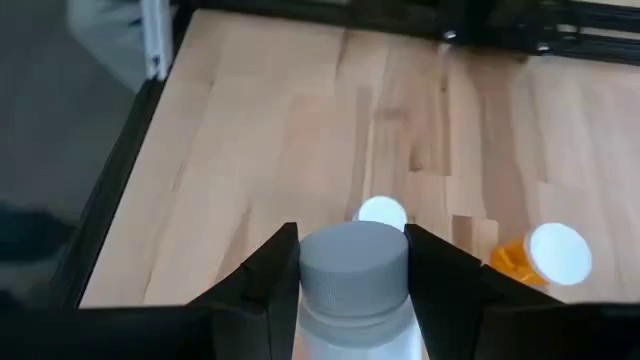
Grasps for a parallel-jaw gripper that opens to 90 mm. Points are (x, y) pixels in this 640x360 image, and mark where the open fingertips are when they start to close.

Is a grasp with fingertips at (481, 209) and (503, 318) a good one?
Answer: No

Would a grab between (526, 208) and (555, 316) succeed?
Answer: Yes

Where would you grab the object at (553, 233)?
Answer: [[517, 220], [553, 301]]

